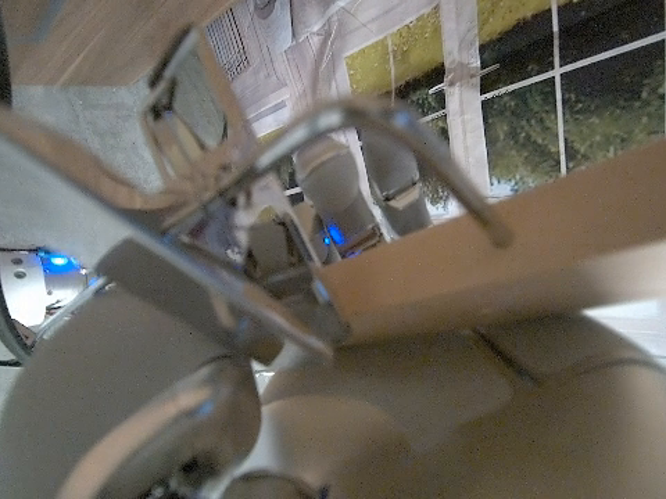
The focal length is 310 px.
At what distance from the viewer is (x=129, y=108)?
0.825 metres

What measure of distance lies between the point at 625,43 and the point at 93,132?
3.273ft

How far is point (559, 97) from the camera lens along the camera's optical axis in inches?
13.27

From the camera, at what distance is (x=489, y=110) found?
381 mm

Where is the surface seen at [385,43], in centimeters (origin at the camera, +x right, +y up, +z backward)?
(7.5, 27.6, -46.2)

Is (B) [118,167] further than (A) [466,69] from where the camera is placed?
Yes

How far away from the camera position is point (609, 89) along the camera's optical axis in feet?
1.028

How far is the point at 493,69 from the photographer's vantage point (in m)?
0.373

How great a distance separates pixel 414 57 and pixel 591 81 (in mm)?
207

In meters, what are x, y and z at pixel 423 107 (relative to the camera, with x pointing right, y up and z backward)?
(0.124, 0.180, -0.436)

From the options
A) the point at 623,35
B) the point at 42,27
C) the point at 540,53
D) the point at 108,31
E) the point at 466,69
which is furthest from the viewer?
the point at 108,31

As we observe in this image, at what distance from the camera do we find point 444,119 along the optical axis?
16.47 inches

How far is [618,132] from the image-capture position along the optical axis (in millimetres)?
317

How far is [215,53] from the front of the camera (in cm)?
66.7

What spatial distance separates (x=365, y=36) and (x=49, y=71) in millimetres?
627

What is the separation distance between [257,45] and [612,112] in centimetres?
56.4

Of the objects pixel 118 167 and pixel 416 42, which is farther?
pixel 118 167

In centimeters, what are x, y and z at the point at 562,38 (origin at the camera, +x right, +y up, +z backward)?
(23.3, 19.7, -32.9)

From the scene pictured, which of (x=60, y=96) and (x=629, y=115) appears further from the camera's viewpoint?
(x=60, y=96)

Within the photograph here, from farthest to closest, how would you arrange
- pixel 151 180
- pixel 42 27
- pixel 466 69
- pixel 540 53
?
pixel 151 180, pixel 42 27, pixel 466 69, pixel 540 53

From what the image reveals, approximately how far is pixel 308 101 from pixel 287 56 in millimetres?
82

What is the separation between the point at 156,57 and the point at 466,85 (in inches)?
26.23

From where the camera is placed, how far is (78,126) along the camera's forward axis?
741mm
